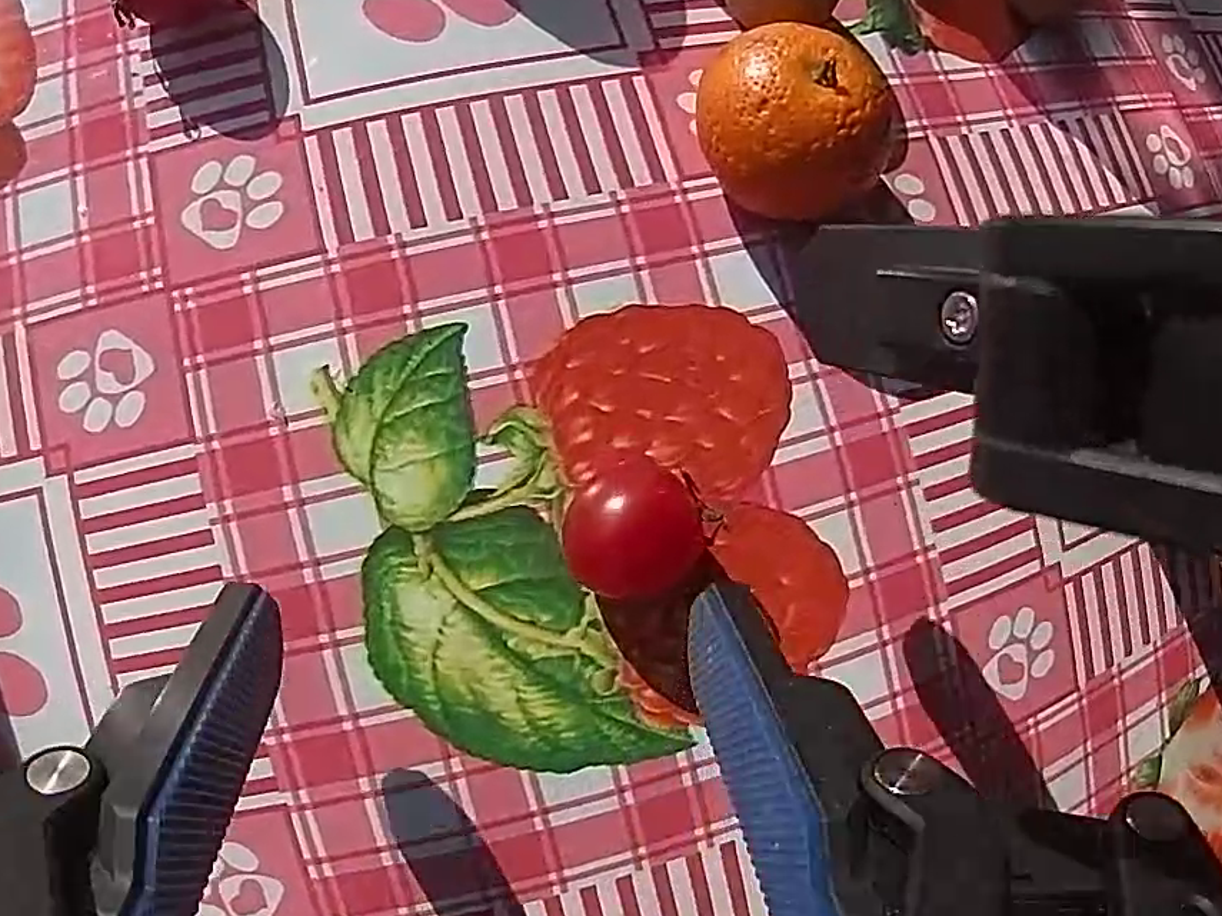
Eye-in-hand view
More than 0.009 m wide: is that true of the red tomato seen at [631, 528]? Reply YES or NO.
YES
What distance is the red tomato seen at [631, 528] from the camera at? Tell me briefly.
The depth is 0.133 m.
